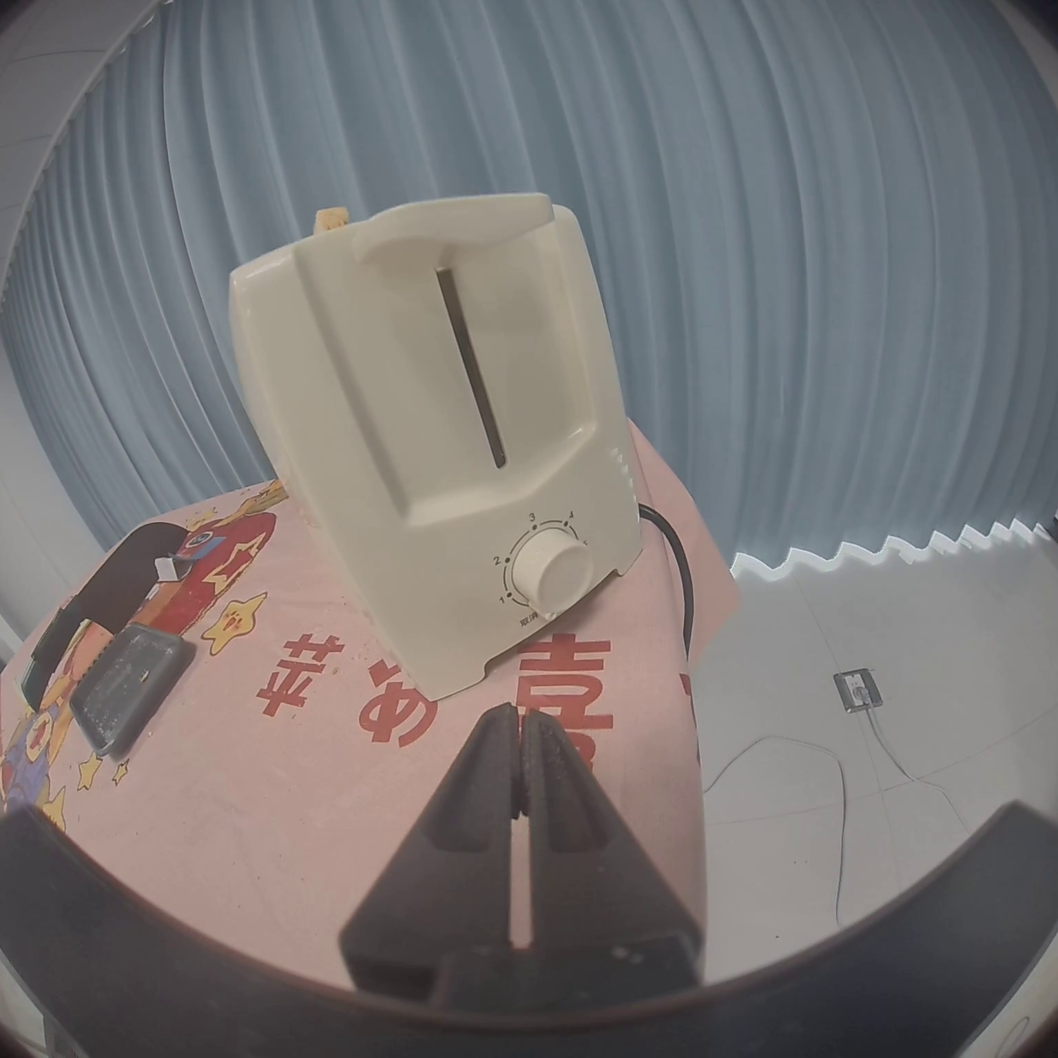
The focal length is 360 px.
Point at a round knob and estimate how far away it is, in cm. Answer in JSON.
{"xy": [553, 563], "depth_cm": 11.9}
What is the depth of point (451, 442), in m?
0.10
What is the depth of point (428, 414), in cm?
9.7
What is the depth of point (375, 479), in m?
0.09
